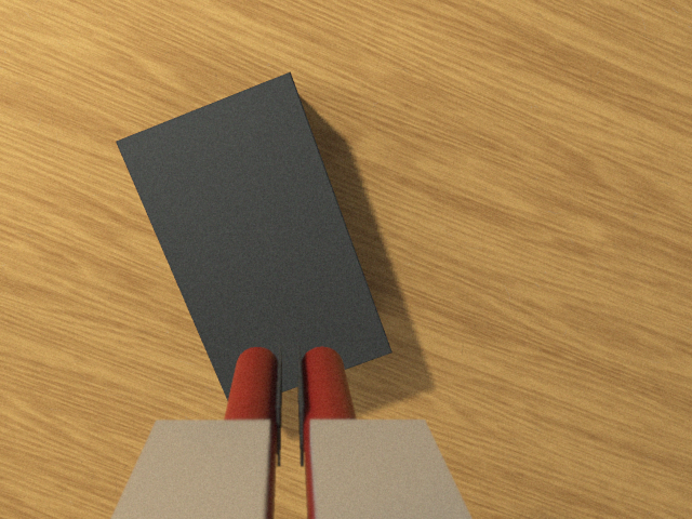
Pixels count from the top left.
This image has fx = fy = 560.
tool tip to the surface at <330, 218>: 6.3 in
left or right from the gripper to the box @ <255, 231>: left
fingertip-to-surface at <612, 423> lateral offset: 8.8 in to the right
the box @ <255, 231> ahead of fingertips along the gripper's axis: 6.2 in
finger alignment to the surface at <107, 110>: 4.4 in to the left and 3.0 in up
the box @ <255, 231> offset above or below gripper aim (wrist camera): 0.4 in up
